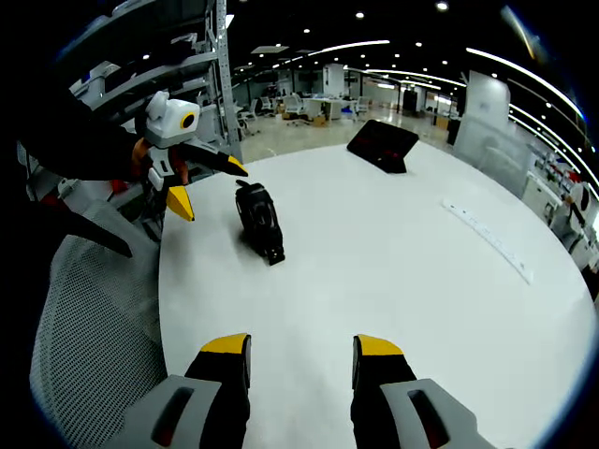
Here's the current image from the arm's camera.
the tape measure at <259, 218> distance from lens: 10.4 inches
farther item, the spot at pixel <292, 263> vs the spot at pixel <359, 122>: The spot at pixel <359, 122>
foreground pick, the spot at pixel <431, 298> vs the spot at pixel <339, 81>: The spot at pixel <431, 298>
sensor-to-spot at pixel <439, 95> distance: 136.5 inches
